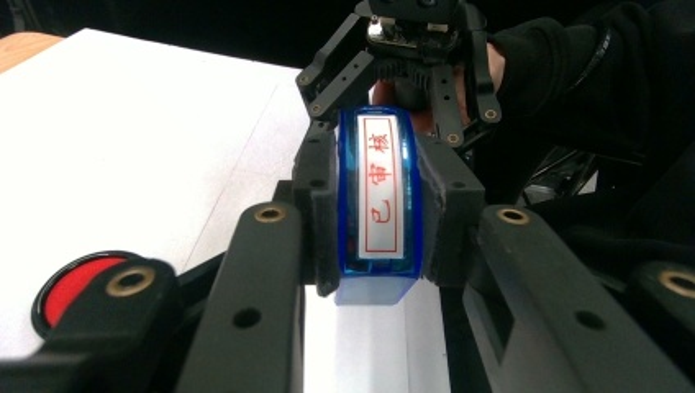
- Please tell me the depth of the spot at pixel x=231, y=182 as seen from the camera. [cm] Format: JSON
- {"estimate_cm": 34.0}
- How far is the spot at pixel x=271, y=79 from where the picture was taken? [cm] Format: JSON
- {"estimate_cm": 49.7}
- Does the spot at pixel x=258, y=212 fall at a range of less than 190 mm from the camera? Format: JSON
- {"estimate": true}
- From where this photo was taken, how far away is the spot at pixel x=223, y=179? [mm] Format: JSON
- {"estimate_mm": 342}
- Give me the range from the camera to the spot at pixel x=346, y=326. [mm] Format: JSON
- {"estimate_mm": 254}
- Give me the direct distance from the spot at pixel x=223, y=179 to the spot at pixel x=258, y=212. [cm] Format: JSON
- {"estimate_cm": 28.3}
